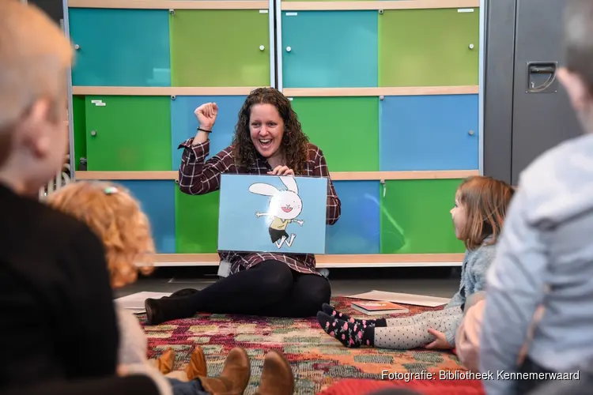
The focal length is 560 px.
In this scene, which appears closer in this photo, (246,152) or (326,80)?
(246,152)

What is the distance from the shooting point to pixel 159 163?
2824mm

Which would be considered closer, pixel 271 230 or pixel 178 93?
pixel 271 230

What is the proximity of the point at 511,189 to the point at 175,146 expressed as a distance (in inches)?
69.2

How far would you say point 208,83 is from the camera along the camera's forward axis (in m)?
2.79

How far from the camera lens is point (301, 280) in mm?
2029

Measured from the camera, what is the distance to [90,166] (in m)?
2.80

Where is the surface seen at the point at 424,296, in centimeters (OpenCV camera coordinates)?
(54, 42, 236)

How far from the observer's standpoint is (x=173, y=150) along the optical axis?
281 cm

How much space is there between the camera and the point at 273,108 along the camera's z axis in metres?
2.13

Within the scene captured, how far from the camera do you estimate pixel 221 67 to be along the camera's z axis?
9.14 ft

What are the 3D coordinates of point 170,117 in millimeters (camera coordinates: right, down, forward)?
(-630, -401, 2797)

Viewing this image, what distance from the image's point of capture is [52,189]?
9.11 ft

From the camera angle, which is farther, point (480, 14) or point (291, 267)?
point (480, 14)

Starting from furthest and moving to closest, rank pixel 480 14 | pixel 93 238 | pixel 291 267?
1. pixel 480 14
2. pixel 291 267
3. pixel 93 238

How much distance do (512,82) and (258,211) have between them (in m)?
1.52

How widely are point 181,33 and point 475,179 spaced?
1800 mm

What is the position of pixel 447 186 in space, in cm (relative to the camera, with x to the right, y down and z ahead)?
(76, -6, 281)

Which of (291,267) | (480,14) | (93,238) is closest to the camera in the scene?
(93,238)

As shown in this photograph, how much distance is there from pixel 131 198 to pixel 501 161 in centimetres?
224

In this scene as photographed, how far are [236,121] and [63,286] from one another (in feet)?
7.55

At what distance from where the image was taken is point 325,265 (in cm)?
282

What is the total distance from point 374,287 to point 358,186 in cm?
51
